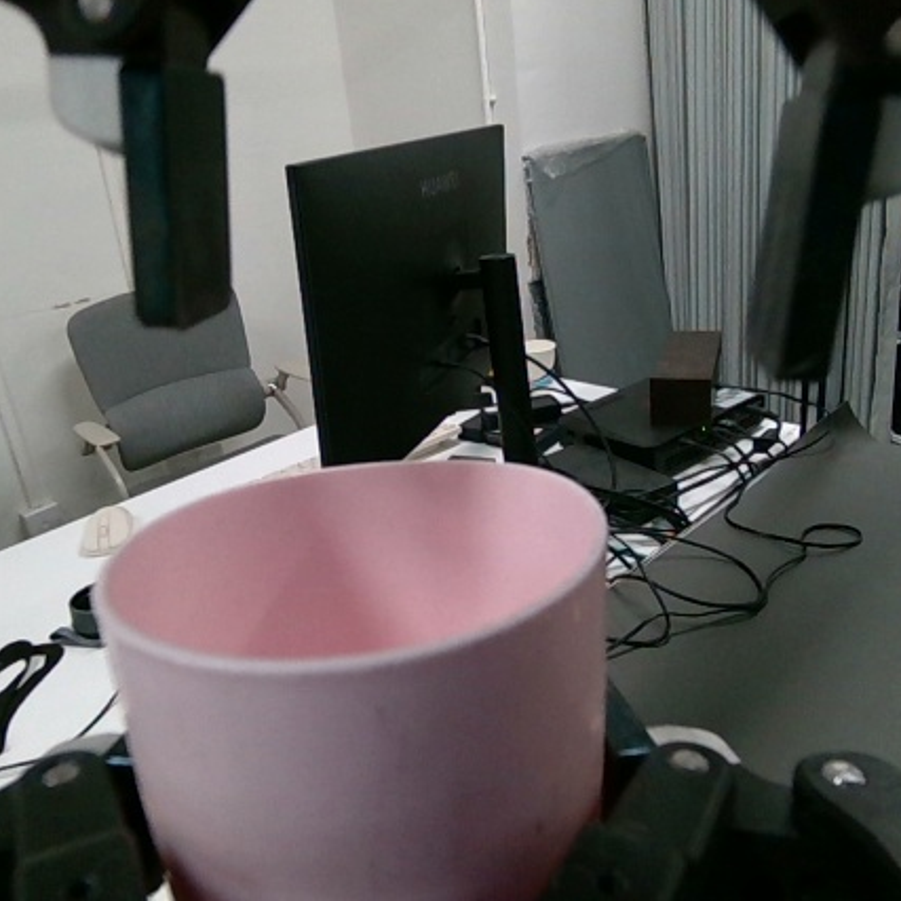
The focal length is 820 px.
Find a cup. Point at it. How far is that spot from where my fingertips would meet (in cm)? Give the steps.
Where the fingertips would meet: pixel (403, 712), depth ≈ 16.4 cm
Cup: pixel (359, 701), depth ≈ 8.6 cm
Ahead = object depth − fingertip depth = 8.6 − 16.4 = -7.8 cm
Right of the fingertips ≈ 0.0 cm
Down from the fingertips ≈ -3.1 cm
Straight-line distance = √(ahead² + right² + down²) = √((-7.8)² + 0.0² + (-3.1)²) = 8.4 cm
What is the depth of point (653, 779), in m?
0.11
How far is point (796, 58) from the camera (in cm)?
13.1
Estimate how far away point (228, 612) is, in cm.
13.5
